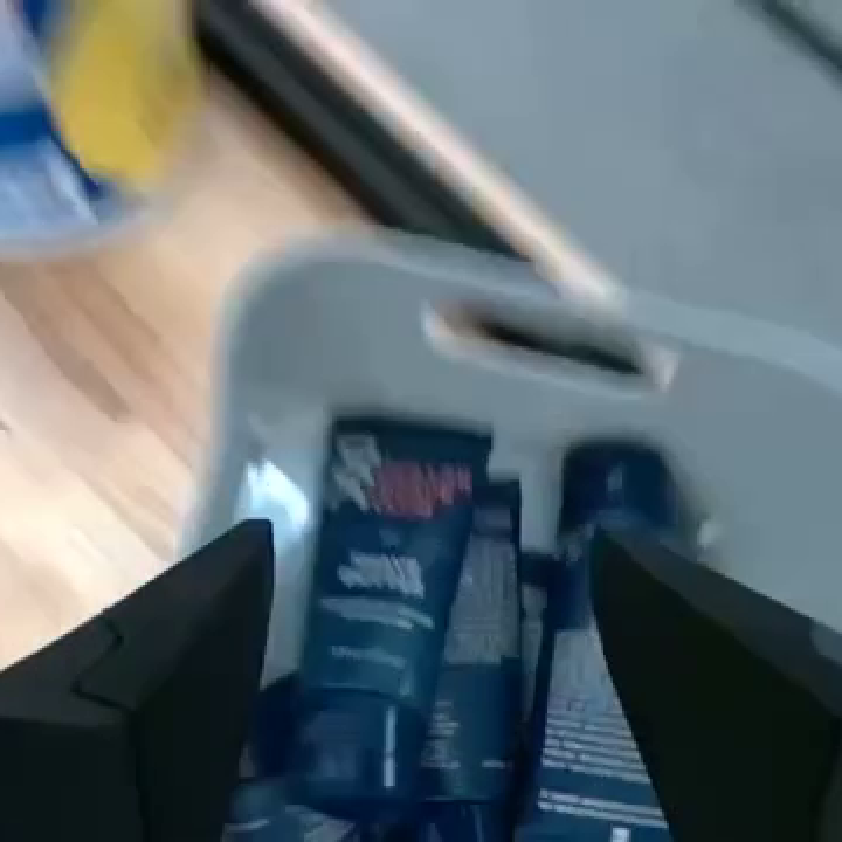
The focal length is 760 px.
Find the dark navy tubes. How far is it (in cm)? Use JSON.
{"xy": [396, 595], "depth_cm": 16.3}
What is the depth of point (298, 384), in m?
0.19
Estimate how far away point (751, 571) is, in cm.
18.0
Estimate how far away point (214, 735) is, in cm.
7.9
